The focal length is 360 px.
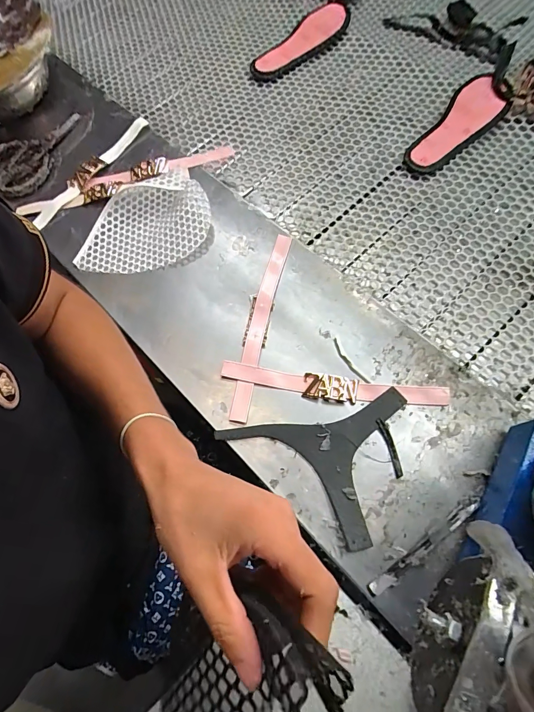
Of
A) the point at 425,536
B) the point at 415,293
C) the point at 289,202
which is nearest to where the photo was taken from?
the point at 425,536

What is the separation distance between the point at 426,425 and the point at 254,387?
193mm

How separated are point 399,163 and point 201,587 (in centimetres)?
61.3

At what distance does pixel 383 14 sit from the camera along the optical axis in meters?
0.74

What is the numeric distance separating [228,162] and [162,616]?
64.1 cm

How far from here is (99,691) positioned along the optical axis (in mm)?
871

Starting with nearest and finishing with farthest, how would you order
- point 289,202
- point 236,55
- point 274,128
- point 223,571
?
point 223,571 < point 289,202 < point 274,128 < point 236,55

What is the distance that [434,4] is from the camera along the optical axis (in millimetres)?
742

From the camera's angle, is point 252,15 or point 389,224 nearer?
point 389,224

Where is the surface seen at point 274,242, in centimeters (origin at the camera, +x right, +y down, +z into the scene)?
(0.8, -14.8, 49.2)

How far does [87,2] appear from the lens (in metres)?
0.79

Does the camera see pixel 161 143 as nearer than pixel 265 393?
No

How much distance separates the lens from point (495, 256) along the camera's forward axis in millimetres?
511

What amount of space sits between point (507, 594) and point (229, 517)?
13.6 centimetres

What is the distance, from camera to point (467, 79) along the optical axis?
0.64 metres

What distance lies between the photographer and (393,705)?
1.013 ft

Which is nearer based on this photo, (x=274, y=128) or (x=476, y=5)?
(x=274, y=128)

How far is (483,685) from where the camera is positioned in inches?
6.02

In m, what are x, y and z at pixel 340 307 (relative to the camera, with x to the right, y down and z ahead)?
(0.089, -0.058, 0.457)

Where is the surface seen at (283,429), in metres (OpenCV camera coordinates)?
(0.017, 0.083, 0.401)

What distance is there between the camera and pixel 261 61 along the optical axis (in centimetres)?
66.4

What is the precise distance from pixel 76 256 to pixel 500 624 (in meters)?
0.56

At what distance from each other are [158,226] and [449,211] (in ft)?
1.33
